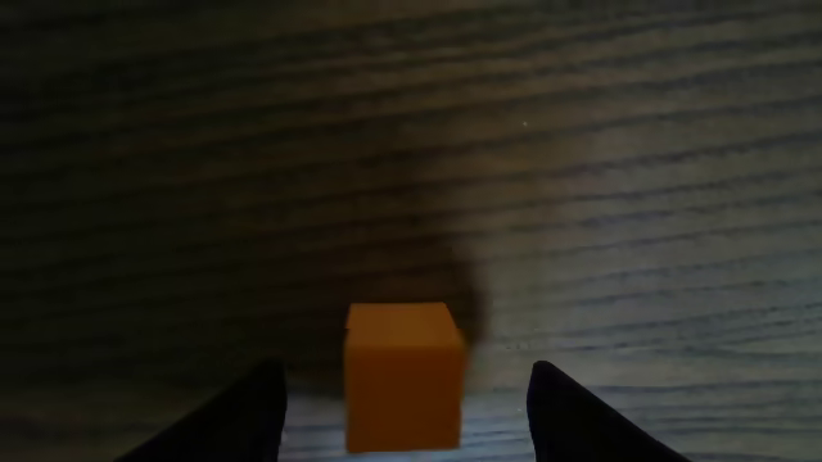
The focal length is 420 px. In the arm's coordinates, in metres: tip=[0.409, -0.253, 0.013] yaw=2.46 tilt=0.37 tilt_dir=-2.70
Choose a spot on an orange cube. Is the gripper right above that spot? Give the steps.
Orange cube: pixel (401, 366)
Where the gripper would land: (402, 385)
Offset right in the picture ≈ -0.001 m
Offset up in the picture ≈ 0.008 m
Picture right, in the arm's axes = (cos(yaw), sin(yaw)) = (cos(2.46), sin(2.46)) = (-0.777, 0.630)
Picture up, in the arm's axes = (-sin(yaw), cos(yaw)) = (-0.630, -0.777)
Move = offset right × picture right + offset up × picture up = -0.001 × (-0.777, 0.630) + 0.008 × (-0.630, -0.777) = (-0.004, -0.007) m
New position = tip + move = (0.409, -0.253) + (-0.004, -0.007) = (0.405, -0.260) m
Length of the move = √((-0.004)² + (-0.007)²) = 0.008 m
Lined up (within 0.02 m)? 0.008 < 0.02, so yes
